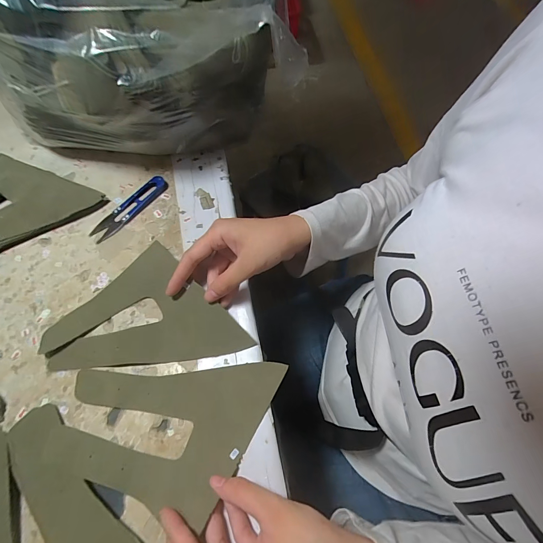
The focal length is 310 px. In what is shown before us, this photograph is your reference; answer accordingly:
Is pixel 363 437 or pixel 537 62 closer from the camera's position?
pixel 537 62

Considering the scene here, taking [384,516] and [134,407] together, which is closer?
[134,407]

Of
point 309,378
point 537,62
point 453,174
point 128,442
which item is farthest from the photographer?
point 309,378

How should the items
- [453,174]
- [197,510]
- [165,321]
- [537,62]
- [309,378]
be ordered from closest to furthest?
[537,62]
[453,174]
[197,510]
[165,321]
[309,378]

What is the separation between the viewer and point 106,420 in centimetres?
28.0

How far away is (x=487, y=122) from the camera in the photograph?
194mm

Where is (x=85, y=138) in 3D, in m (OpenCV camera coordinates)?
(-0.206, -0.148, 0.347)

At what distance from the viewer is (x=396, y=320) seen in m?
0.22

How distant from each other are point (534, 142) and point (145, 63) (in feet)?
0.94

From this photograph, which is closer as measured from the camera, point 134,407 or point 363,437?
point 134,407

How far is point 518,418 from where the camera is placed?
15.5cm

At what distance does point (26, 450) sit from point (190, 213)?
263 millimetres

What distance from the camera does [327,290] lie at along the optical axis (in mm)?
541

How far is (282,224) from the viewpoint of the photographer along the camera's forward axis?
0.30 meters

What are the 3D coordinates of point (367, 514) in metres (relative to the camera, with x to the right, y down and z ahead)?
(0.124, 0.314, 0.405)

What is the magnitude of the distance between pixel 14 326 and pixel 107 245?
0.385ft

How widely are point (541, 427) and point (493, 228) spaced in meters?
0.10

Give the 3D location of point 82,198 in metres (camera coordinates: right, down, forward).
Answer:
(-0.219, -0.084, 0.363)

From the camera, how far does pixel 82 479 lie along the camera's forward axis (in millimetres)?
251

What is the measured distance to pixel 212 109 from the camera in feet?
1.06

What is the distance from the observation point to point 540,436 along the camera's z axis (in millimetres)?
148

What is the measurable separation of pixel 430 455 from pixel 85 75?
0.38 meters

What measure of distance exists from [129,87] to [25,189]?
0.678ft
